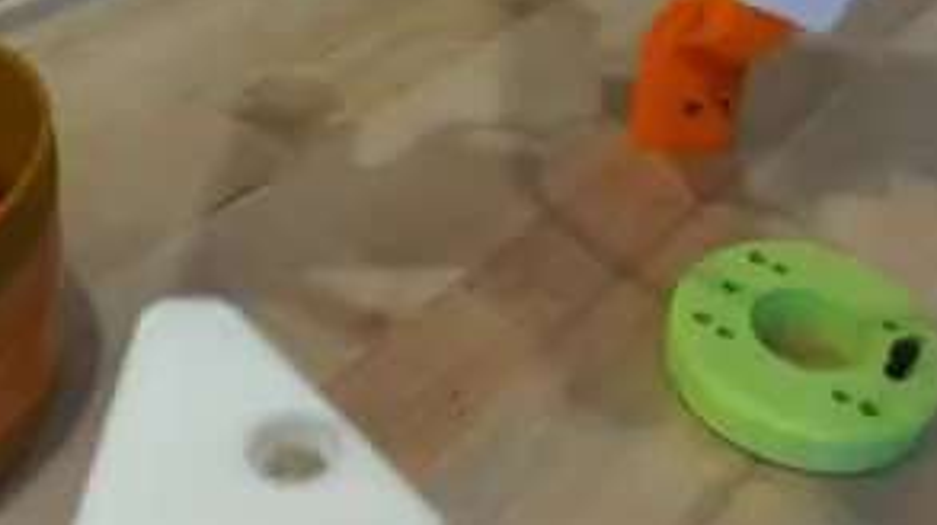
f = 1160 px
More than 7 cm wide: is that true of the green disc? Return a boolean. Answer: true
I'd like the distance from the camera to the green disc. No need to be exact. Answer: around 39 cm
